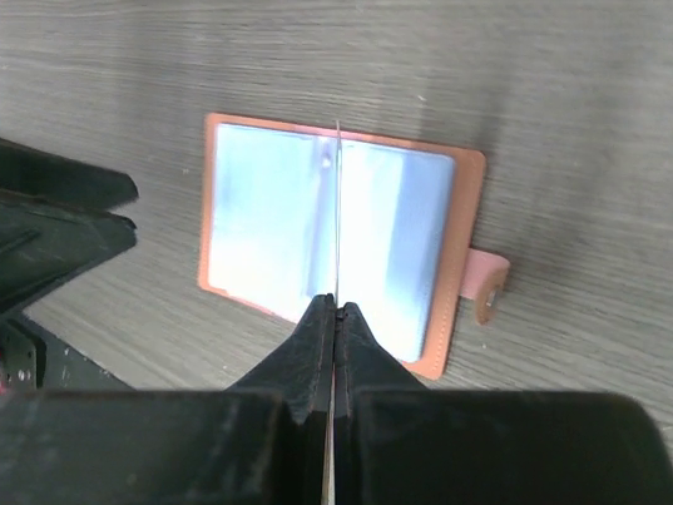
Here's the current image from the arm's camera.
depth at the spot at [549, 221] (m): 0.190
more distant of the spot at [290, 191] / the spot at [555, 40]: spot at [290, 191]
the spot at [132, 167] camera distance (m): 0.332
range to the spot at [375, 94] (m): 0.224
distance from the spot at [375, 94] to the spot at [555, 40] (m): 0.078
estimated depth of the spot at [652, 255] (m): 0.172
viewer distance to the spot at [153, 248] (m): 0.332
